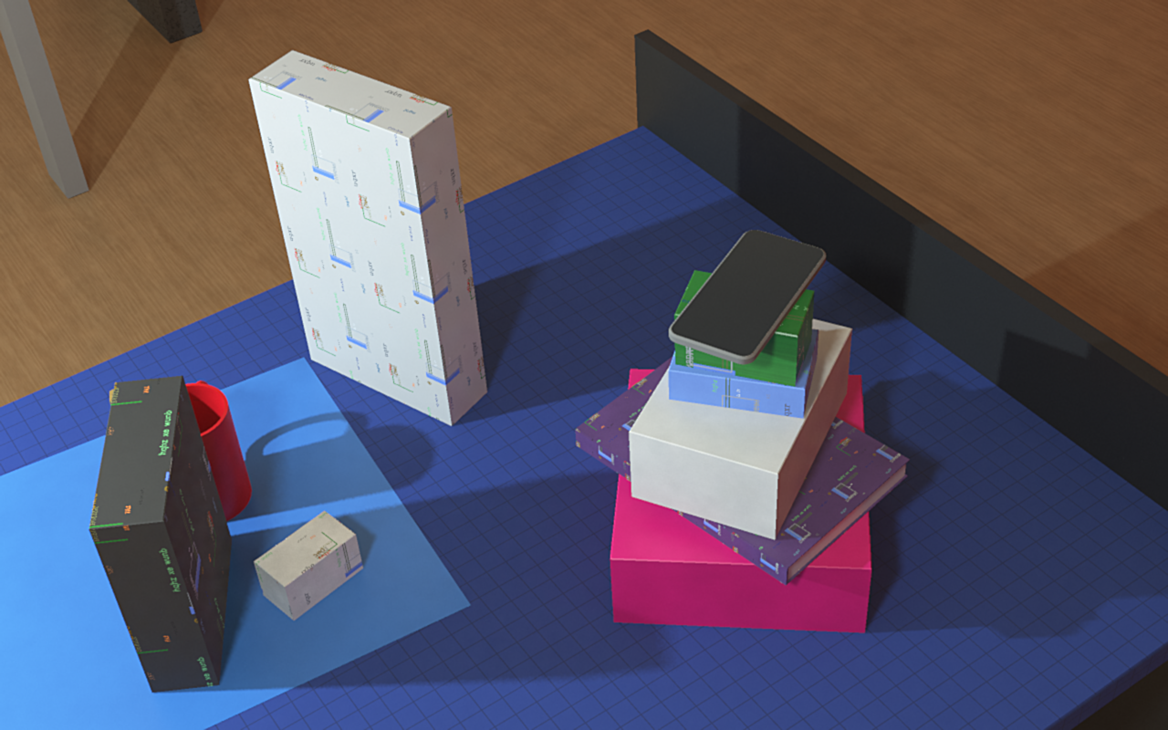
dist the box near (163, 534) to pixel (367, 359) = 0.40 m
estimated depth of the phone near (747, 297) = 1.24 m
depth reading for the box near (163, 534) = 1.20 m
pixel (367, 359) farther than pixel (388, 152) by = 0.22 m
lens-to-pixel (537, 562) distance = 1.41 m
